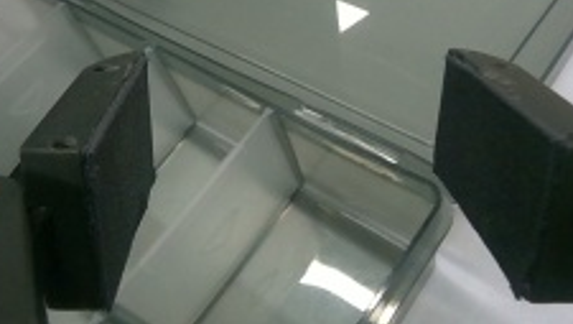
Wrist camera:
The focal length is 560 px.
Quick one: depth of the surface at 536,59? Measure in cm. 18.3
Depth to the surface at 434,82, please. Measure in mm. 187
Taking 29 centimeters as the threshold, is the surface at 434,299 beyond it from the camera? No.
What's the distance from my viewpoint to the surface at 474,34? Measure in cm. 19.4
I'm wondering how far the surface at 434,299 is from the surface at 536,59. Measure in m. 0.086
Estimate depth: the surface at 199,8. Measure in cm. 23.2
